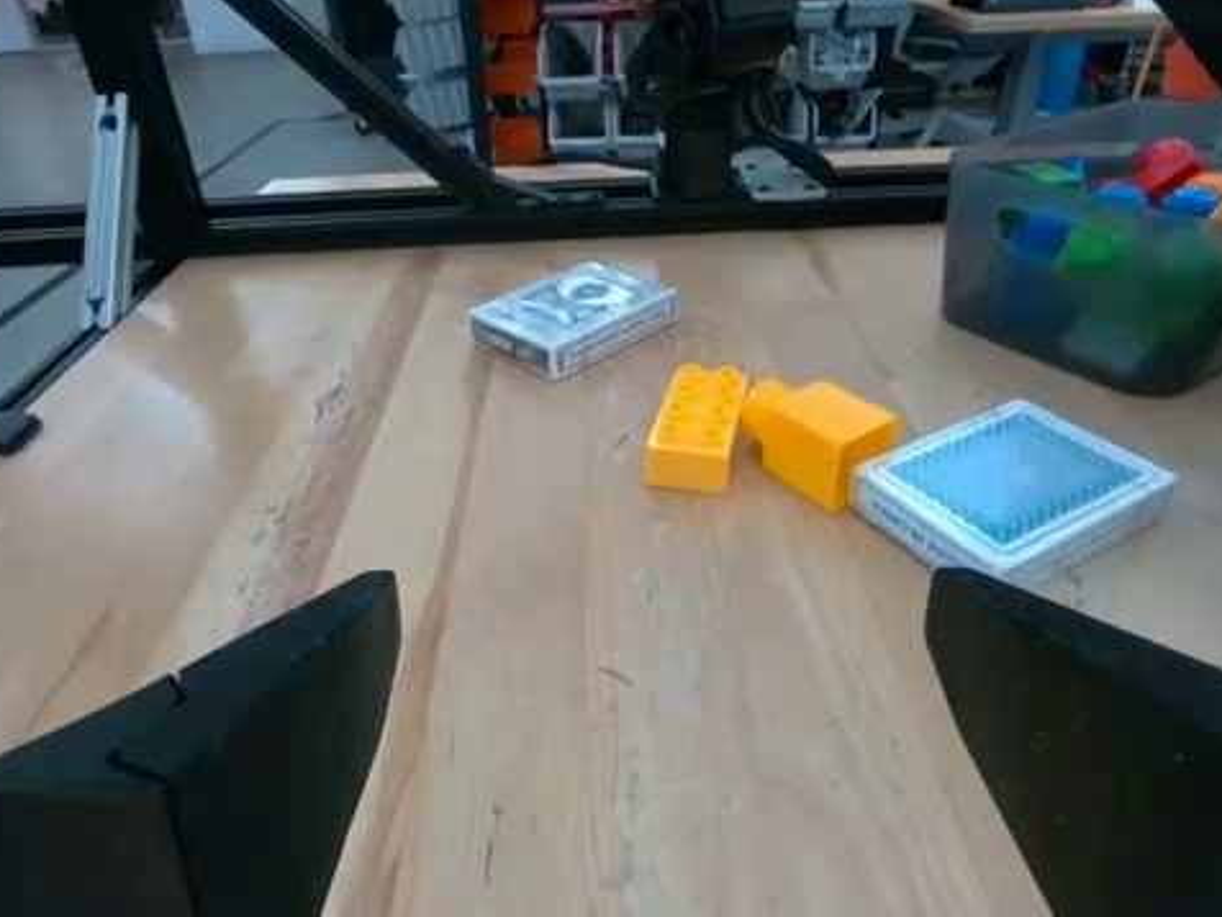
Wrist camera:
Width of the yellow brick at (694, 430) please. around 31 mm
